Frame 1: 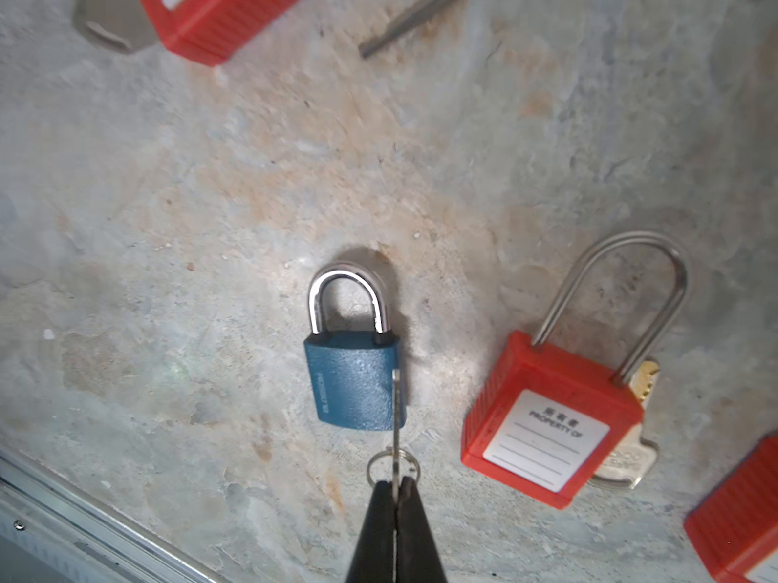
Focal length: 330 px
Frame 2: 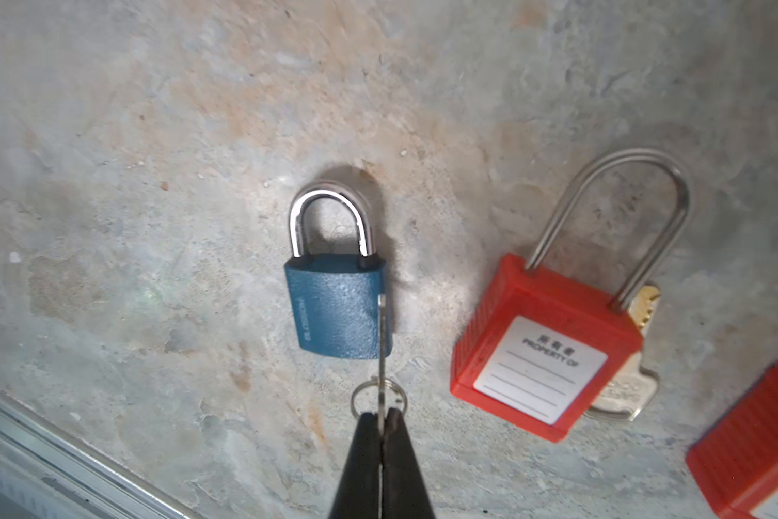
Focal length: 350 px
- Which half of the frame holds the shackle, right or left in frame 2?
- Right
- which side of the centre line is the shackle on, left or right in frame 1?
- Right
